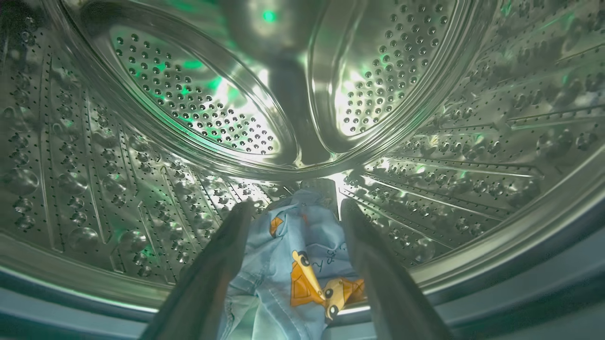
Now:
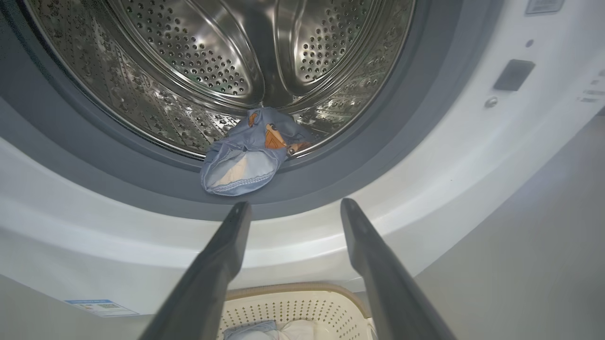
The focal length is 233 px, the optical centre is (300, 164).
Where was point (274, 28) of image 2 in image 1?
[307, 76]
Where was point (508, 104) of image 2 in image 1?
out of view
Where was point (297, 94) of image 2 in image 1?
[339, 151]
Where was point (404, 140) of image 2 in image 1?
out of view
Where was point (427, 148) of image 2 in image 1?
out of view
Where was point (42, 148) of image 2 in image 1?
out of view
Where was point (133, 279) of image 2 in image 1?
out of view
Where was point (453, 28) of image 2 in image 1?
out of view
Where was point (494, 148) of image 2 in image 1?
out of view
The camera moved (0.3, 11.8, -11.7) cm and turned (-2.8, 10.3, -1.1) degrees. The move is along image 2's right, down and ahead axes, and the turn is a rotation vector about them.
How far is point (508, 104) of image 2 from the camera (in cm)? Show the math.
Match in image 1: out of view, so can't triangulate
Estimated depth ≈ 17.3 cm
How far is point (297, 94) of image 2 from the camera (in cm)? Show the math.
Match in image 1: (339, 151)
Lens distortion: small
Corrected for the turn = (339, 151) rotated by (2.8, -10.3, 1.1) degrees = (297, 140)
Shift in y = 140 − 94 = 46 px
Pixels from centre = 140 − 164 = -24 px
Depth = (focal length × move down − pixels from centre × move ahead) ÷ shift = (233 × 11.8 − (-24) × (-11.7)) ÷ 46 = (2749.4 − 280.8) ÷ 46 = 2468.6 ÷ 46 = 53.7 cm
